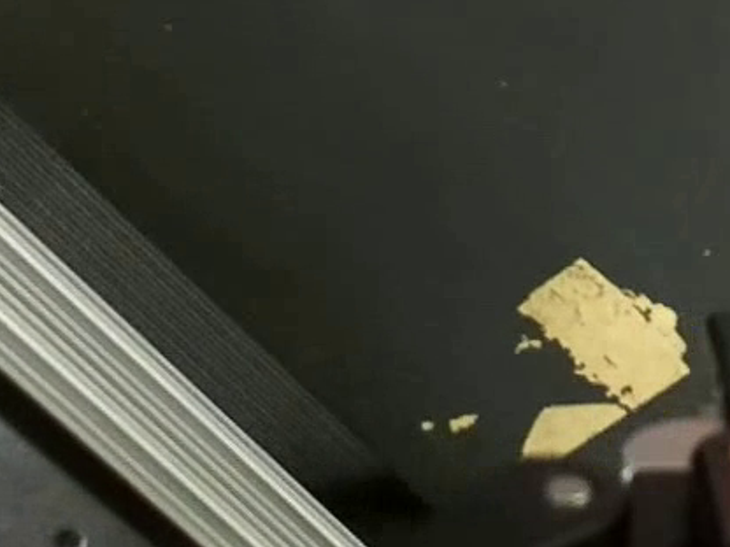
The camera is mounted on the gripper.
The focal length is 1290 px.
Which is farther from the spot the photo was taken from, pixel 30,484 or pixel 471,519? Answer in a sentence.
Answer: Pixel 30,484 is the more distant one.
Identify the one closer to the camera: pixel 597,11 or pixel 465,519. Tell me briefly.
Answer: Should be pixel 465,519.
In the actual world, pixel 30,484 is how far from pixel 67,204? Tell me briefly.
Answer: Straight line: 90 millimetres.
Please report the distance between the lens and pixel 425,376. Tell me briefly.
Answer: Close to 379 millimetres.
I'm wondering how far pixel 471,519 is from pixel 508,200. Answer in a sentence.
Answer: They're about 242 millimetres apart.
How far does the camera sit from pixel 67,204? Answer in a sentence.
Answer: Its depth is about 355 millimetres.
